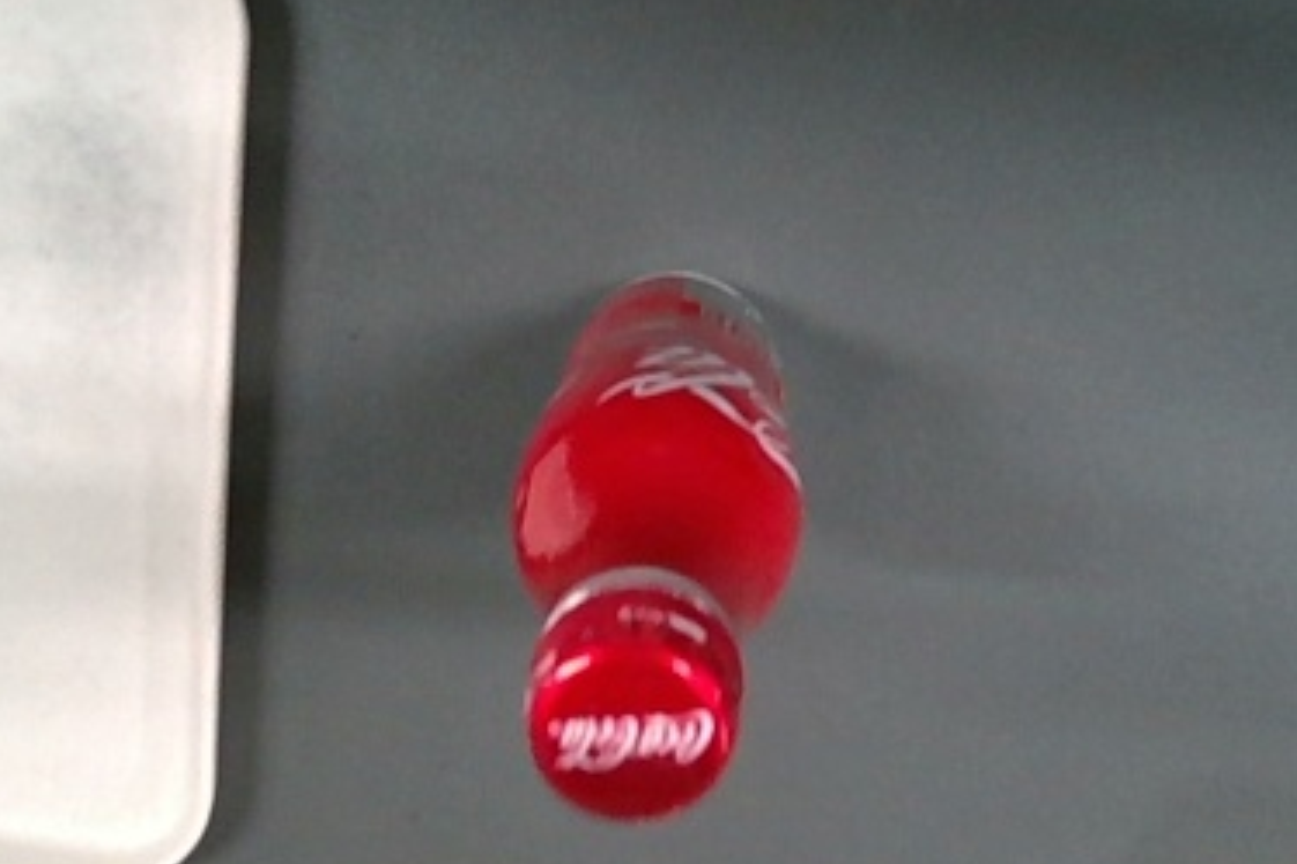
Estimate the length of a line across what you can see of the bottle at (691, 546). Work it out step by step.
Physical size ≈ 4.6 cm
Edge pixels: (514, 546), (795, 546)
Size in pixels = 795 - 514 = 281 px
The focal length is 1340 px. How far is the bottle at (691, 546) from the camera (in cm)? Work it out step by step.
Depth = focal length · physical size / size in pixels = 1340 · 4.6 / 281 = 21.9 cm
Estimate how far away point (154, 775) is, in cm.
36.7
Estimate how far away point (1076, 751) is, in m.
0.374
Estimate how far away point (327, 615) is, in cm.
35.6
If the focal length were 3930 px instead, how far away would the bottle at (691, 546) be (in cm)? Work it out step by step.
Depth = focal length · physical size / size in pixels = 3930 · 4.6 / 281 = 64.3 cm
